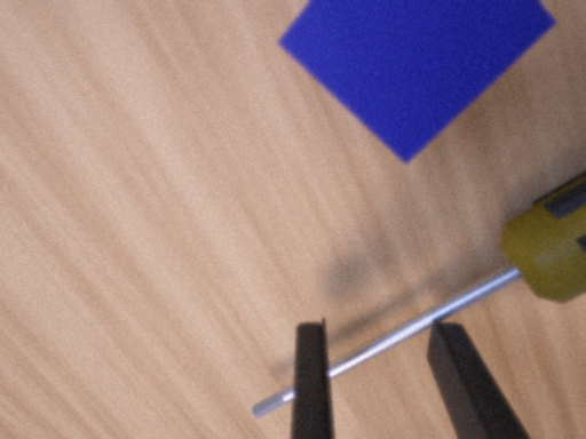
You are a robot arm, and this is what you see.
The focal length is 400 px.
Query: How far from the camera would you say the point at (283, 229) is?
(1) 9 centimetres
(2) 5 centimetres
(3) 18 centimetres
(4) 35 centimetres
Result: (1) 9 centimetres
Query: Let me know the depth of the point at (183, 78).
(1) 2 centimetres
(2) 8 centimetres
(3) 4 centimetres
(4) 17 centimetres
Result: (2) 8 centimetres
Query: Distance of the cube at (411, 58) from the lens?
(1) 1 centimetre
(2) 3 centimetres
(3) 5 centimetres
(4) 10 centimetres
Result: (3) 5 centimetres
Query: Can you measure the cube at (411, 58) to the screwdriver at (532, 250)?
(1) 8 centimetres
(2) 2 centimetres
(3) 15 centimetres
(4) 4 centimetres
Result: (4) 4 centimetres
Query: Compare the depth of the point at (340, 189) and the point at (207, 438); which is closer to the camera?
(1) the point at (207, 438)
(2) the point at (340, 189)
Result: (2) the point at (340, 189)
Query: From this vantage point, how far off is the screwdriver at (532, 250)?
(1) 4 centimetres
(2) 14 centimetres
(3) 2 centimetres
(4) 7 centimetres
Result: (4) 7 centimetres
